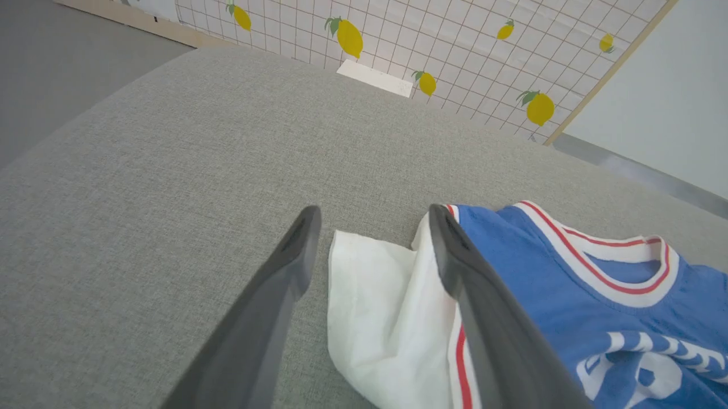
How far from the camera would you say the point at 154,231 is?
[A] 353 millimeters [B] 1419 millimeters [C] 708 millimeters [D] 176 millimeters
[D] 176 millimeters
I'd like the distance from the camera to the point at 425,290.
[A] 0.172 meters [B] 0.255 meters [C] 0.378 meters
[A] 0.172 meters
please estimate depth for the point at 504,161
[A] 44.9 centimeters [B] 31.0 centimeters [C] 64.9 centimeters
[B] 31.0 centimeters
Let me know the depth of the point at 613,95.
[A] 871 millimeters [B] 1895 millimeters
[A] 871 millimeters
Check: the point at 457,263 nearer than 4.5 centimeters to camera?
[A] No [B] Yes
[A] No
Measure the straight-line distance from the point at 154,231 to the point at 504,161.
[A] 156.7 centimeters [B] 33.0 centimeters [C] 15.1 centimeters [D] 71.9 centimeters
[B] 33.0 centimeters
